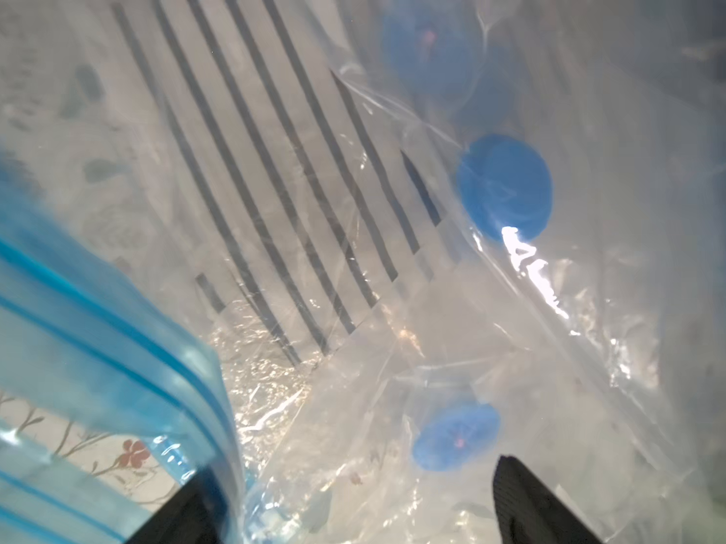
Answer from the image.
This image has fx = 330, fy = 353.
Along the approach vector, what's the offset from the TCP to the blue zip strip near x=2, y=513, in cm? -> Approx. 4.0cm
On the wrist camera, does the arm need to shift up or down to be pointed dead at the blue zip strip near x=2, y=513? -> Down
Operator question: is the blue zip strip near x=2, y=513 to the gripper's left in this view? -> Yes
